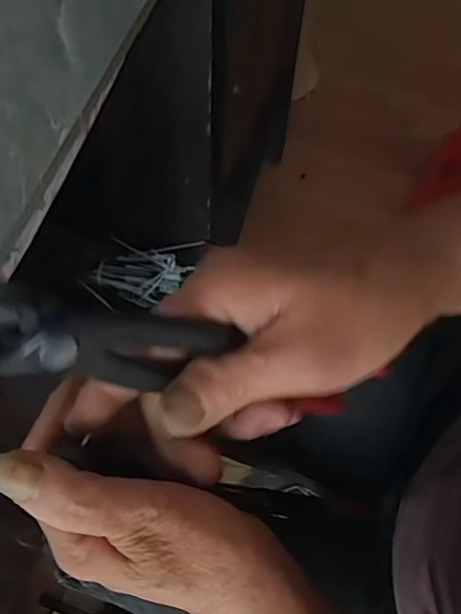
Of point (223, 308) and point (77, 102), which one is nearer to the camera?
point (223, 308)

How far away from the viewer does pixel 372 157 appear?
5.004ft

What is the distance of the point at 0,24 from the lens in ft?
1.42

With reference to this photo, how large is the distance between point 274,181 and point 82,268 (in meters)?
0.47

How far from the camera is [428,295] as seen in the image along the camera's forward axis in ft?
0.73

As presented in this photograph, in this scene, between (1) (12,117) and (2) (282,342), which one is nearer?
(2) (282,342)

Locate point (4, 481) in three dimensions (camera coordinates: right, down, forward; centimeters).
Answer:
(-7.9, 6.1, 19.2)

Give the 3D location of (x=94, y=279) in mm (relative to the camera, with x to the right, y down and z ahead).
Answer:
(-274, -46, 1212)

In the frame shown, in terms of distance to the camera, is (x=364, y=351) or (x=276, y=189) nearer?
(x=364, y=351)

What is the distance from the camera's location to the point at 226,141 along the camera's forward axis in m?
0.97

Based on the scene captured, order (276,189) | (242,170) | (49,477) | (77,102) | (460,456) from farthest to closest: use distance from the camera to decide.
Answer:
(276,189), (242,170), (77,102), (460,456), (49,477)

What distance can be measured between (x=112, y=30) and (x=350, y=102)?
1.16 metres

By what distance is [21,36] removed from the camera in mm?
426

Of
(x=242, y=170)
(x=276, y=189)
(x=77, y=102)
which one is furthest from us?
(x=276, y=189)

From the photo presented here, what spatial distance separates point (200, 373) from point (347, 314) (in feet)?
0.18

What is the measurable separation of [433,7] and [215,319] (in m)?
1.59

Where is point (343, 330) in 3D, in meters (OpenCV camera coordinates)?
(0.038, 0.010, 0.209)

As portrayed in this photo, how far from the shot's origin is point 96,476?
206 millimetres

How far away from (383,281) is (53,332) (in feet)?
0.36

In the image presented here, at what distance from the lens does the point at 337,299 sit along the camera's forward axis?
207 millimetres

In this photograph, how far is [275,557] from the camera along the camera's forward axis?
22.0cm

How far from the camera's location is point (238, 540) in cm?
21.0

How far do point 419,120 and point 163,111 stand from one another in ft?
2.80
